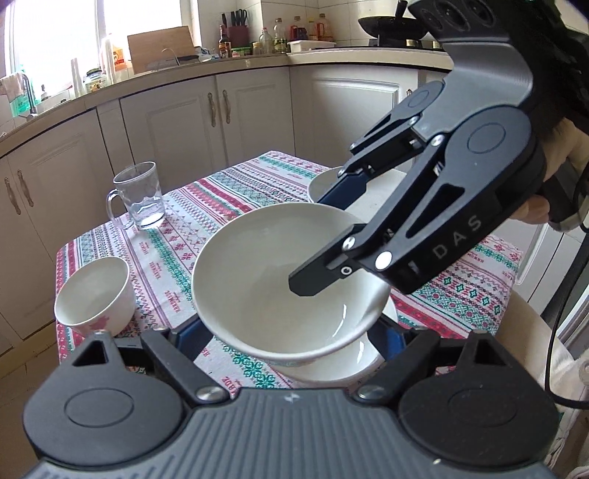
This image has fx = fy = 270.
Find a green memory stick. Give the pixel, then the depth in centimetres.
not in frame
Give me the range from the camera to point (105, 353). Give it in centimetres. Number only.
7.1
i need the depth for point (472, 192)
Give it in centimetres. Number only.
7.1
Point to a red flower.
not in frame
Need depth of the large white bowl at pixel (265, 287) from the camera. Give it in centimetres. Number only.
17.9
